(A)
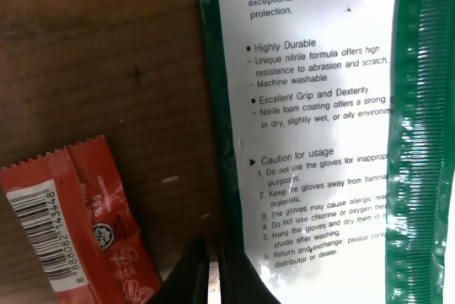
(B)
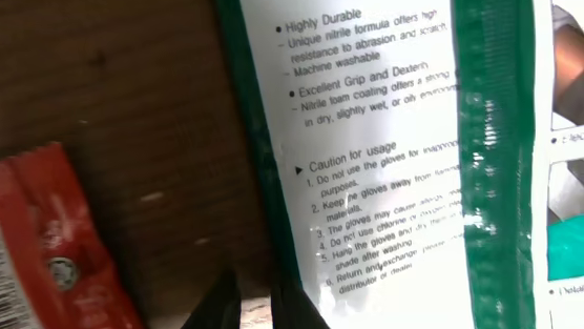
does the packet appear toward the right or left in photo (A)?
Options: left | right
left
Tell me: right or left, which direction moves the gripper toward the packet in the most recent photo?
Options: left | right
left
